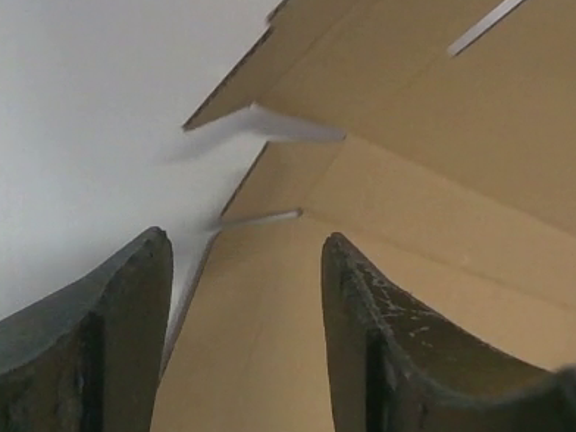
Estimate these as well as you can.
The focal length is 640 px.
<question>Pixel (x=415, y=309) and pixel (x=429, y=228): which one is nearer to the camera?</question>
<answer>It looks like pixel (x=415, y=309) is nearer.</answer>
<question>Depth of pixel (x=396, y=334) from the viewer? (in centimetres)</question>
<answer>That's 8.8 centimetres.</answer>
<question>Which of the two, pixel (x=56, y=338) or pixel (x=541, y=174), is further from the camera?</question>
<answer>Pixel (x=541, y=174) is deeper.</answer>
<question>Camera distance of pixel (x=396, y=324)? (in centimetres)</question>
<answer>Looks like 9.2 centimetres.</answer>
